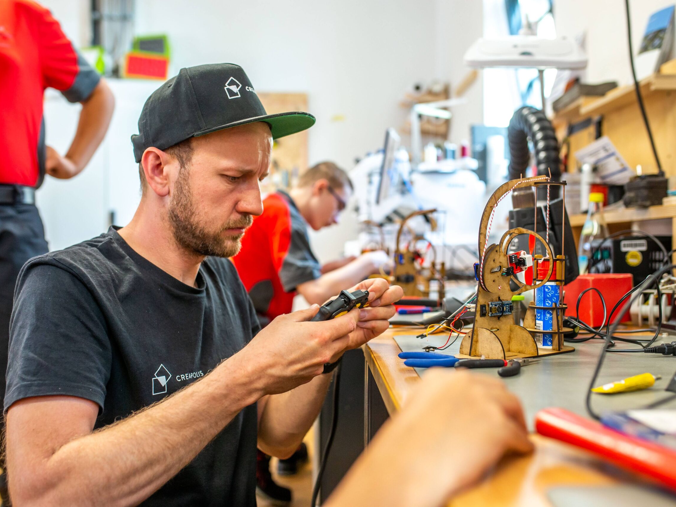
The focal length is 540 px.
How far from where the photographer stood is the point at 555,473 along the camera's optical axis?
0.38m

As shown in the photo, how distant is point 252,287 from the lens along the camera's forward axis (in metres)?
2.21

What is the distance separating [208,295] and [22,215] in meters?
0.68

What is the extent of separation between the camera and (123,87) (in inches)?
177

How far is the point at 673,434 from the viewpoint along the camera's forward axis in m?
0.43

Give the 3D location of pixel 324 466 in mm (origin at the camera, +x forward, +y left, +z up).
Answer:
(1394, 35, -550)

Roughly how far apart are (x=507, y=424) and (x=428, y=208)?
2.33 meters

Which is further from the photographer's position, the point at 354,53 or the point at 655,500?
the point at 354,53

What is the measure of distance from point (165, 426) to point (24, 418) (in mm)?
173

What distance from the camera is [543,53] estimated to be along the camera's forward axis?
1.68 meters

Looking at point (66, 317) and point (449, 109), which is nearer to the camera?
point (66, 317)

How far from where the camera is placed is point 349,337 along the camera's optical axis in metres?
0.84

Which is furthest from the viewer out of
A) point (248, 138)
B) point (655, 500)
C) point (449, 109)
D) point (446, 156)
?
point (449, 109)

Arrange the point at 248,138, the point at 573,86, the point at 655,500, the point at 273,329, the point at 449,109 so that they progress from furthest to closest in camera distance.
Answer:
the point at 449,109, the point at 573,86, the point at 248,138, the point at 273,329, the point at 655,500

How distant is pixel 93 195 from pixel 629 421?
15.2 ft

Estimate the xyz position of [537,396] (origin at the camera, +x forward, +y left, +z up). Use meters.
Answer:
(0.59, -0.22, -0.16)

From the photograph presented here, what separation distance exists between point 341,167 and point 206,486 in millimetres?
4547

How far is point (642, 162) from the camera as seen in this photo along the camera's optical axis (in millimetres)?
1972

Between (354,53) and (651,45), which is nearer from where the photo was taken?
(651,45)

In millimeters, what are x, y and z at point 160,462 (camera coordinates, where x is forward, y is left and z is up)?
(693, 229, -269)

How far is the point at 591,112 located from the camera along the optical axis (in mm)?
2131

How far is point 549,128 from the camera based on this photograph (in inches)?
51.6

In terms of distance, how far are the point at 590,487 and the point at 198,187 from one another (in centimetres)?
79
